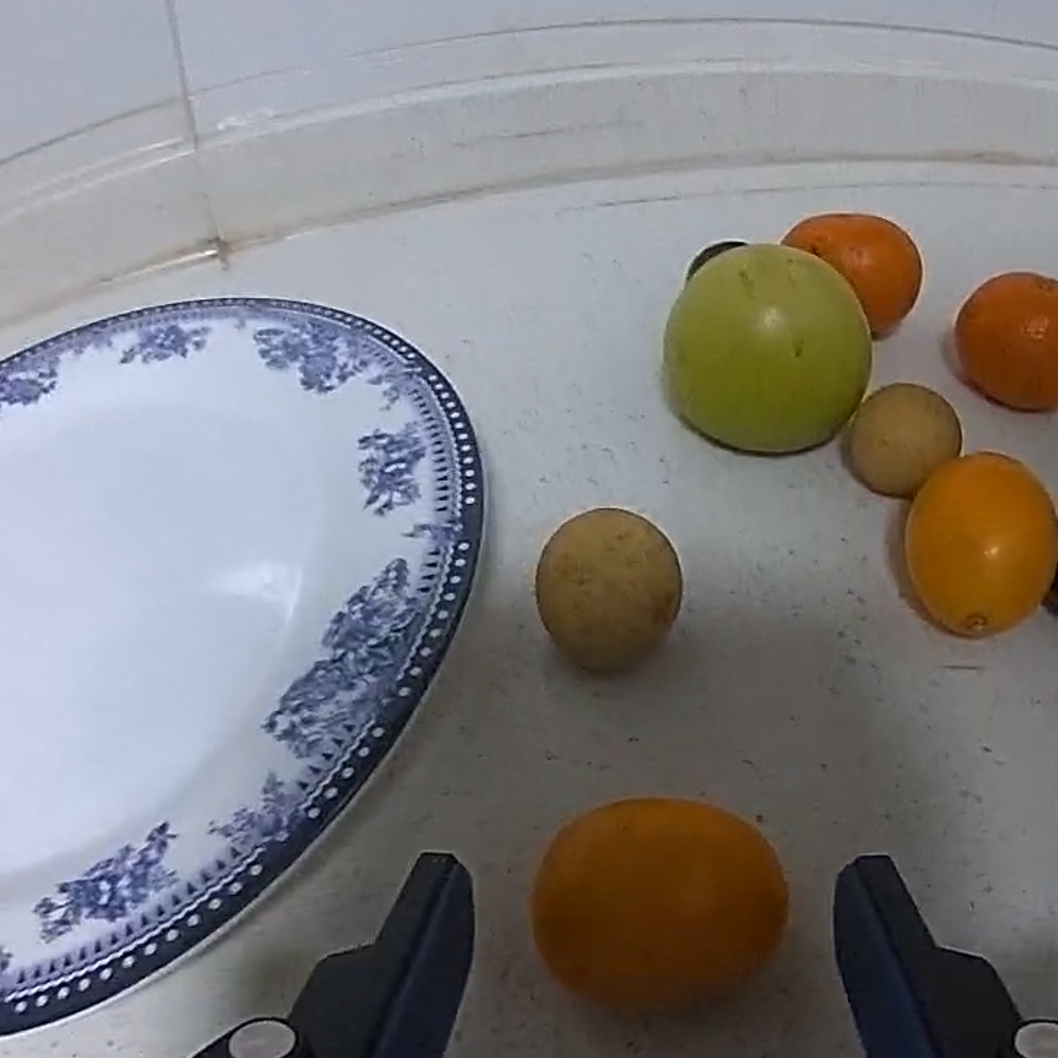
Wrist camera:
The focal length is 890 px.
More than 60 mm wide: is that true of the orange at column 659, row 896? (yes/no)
no
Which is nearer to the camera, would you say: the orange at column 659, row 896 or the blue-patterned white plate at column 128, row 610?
It looks like the orange is nearer.
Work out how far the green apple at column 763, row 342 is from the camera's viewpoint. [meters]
I'd say 0.183 m.
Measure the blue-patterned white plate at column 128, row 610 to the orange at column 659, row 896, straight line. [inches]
I'd say 5.3 in.
